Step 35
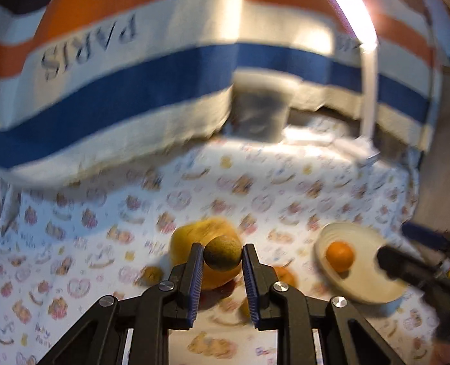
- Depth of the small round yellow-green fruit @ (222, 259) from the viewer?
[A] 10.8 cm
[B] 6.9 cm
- A
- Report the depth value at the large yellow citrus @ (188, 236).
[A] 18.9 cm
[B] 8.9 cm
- A
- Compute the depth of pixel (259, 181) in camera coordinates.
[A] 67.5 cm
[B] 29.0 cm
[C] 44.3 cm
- B
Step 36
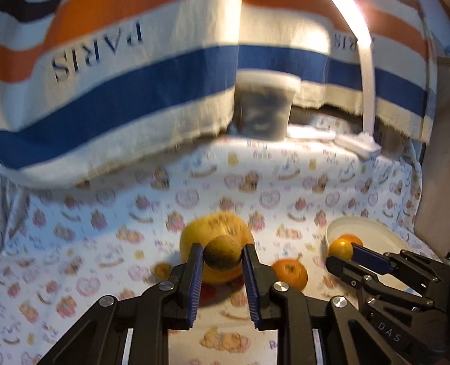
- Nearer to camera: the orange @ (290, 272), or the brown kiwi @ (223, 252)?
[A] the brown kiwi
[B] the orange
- A
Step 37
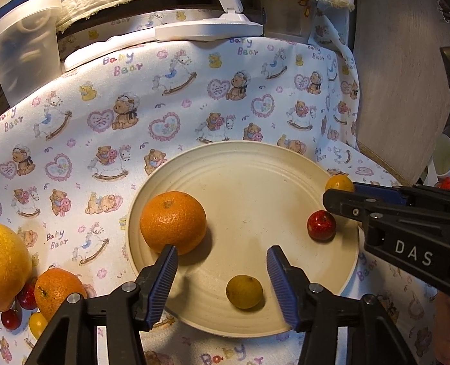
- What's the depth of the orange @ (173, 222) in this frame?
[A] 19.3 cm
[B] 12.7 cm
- B
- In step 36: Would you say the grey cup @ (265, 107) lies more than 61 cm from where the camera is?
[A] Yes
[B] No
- B
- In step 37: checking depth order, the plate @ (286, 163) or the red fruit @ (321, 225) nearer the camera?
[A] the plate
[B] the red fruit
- B
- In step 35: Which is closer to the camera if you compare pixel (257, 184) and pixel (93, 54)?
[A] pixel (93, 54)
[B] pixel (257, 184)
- A
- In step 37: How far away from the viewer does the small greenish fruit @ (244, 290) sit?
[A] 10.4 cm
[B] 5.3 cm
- A
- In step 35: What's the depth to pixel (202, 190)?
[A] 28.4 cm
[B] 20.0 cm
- A
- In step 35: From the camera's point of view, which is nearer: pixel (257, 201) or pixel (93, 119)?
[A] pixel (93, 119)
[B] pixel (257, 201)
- A
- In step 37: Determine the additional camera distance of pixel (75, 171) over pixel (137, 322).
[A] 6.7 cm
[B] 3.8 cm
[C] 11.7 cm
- C
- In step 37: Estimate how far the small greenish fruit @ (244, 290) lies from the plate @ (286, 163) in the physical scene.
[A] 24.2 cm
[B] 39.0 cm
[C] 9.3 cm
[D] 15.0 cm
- D
